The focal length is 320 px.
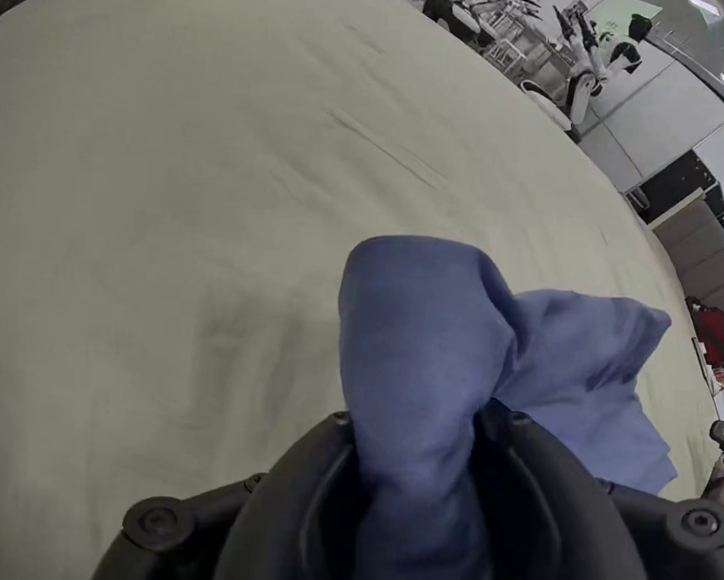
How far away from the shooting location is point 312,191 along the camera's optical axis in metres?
0.170

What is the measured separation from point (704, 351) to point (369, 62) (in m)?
1.416

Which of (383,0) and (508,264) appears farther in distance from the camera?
(383,0)

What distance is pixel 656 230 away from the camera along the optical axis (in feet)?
3.575

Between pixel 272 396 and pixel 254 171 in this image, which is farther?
pixel 254 171

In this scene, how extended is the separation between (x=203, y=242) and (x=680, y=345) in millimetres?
917

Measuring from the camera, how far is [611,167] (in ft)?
7.670

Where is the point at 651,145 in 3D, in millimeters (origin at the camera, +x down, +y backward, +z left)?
(-1376, -1897, -2697)

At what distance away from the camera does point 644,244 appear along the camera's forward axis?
0.733m

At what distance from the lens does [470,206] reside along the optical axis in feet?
0.799

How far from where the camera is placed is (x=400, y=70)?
1.064 feet

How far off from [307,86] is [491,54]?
3.610 m

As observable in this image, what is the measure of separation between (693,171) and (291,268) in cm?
515.3

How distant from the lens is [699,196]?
86.8cm

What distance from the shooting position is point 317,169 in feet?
0.590

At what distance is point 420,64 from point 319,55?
0.201 metres

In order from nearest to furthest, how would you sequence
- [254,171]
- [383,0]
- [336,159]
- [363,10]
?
[254,171] → [336,159] → [363,10] → [383,0]

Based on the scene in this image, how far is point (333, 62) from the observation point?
0.838 ft

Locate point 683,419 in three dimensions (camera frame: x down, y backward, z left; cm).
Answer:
(24.7, -31.5, -52.7)

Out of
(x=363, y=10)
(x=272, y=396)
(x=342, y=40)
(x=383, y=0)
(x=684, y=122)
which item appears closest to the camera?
(x=272, y=396)

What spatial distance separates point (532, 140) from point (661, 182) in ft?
15.284

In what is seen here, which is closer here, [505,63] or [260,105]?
[260,105]

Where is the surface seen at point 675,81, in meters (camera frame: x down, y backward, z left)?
(-2.097, -1.538, -3.015)
